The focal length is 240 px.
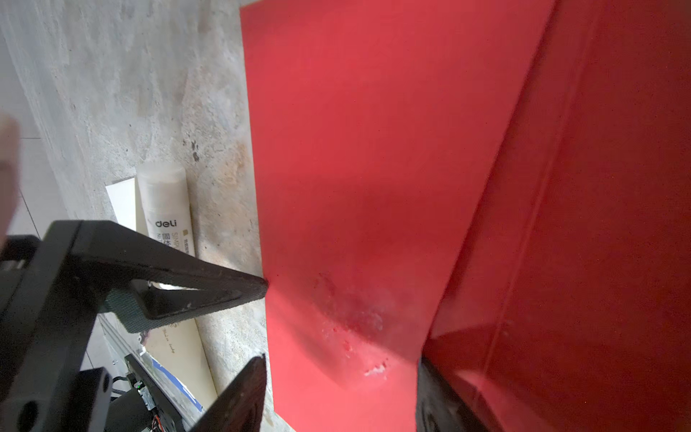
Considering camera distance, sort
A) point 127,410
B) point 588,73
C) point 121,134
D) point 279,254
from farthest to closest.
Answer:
1. point 127,410
2. point 121,134
3. point 279,254
4. point 588,73

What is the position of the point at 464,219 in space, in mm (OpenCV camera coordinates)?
(38, -4, 70)

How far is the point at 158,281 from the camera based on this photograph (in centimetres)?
10.8

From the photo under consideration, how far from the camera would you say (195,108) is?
0.14m

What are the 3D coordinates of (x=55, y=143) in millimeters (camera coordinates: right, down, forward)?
(-412, -126, 360)

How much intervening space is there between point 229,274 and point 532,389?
125 millimetres

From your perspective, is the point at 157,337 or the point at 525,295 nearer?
the point at 525,295

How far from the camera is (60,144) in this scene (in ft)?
1.14

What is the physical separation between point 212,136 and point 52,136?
425 mm

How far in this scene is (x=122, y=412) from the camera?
36.5 cm

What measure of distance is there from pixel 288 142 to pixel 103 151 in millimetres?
262

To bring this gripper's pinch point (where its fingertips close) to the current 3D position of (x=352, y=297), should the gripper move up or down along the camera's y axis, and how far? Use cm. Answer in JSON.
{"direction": "up", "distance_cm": 2.5}

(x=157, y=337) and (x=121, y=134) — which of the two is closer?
(x=157, y=337)

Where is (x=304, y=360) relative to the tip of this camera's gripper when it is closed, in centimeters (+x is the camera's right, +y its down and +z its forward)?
(-1.5, 1.6, 4.0)

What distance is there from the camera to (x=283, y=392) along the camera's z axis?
158 millimetres

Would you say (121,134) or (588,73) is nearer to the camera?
(588,73)

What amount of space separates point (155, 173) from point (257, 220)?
7.4cm

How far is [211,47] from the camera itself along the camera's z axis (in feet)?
0.38

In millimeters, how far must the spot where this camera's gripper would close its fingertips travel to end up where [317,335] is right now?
29

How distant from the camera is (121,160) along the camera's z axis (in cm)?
22.3

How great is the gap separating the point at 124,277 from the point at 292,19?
11.6cm

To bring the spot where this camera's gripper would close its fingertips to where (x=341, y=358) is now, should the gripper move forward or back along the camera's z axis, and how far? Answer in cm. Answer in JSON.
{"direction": "forward", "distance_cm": 2.1}

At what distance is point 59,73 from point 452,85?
39.9 centimetres

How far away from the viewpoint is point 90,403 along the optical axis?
10.2cm

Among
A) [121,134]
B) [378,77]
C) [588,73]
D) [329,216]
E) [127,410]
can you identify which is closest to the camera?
[588,73]

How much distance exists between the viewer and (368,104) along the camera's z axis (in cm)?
7.8

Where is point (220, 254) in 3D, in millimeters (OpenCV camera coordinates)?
(-77, 14, 164)
